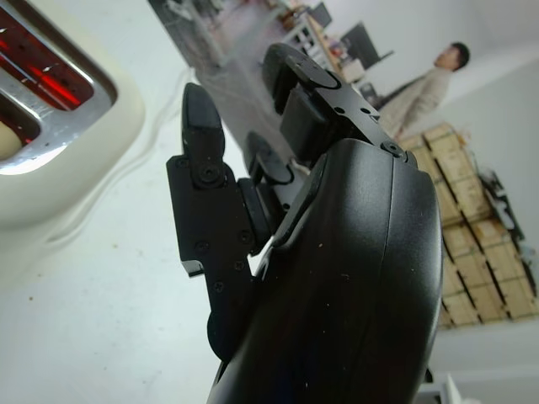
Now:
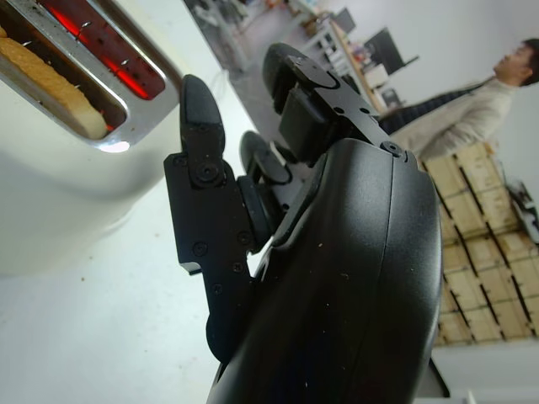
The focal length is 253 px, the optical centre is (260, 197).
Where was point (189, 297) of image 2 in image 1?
[153, 308]
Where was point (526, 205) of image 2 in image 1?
[498, 193]
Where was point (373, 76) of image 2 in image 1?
[350, 70]
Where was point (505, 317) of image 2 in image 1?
[481, 301]
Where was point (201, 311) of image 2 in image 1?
[167, 323]
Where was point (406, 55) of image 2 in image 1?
[381, 50]
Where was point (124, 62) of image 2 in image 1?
[46, 69]
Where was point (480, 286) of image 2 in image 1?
[457, 272]
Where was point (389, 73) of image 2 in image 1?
[365, 68]
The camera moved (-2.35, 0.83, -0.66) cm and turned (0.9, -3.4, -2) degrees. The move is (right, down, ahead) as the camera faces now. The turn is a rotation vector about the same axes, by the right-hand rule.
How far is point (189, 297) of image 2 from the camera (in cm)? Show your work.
Same point in image 1: (153, 308)
Lens distortion: small
Without the rotation = (153, 308) rotated by (-0.9, 3.4, 2) degrees = (166, 307)
Shift in x = 166 - 189 = -23 px
Pixels from centre = 166 - 260 = -94 px
Depth = (focal length · move right - pixels from centre · move ahead) / shift = (253 · (-2.35) - (-94) · (-0.66)) / (-23) = (-594.55 - 62.04) / (-23) = -656.59 / (-23) = 28.5 cm
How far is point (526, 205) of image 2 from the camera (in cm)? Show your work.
Same point in image 1: (498, 193)
Lens distortion: too large to triangulate
Depth by eye ≈ 218.9 cm
